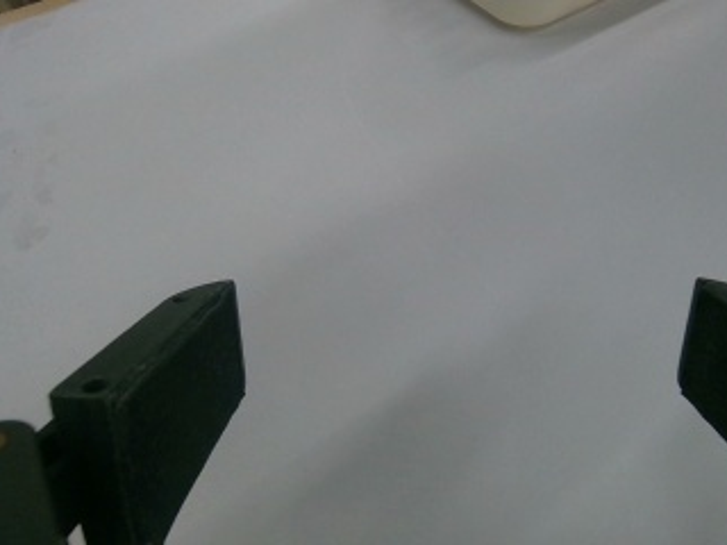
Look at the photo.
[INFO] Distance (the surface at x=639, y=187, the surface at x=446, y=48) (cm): 12.0
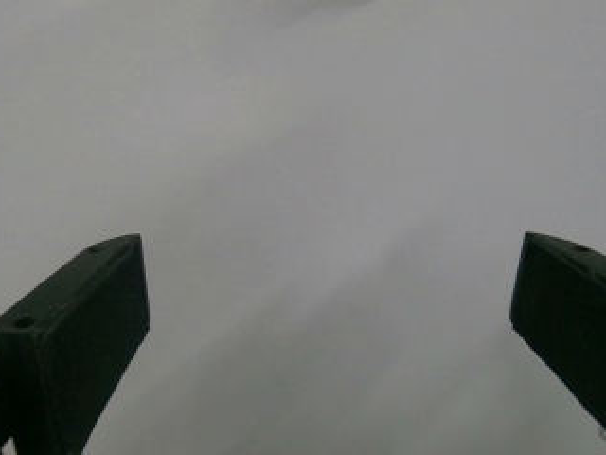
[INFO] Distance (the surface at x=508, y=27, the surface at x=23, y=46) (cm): 25.8
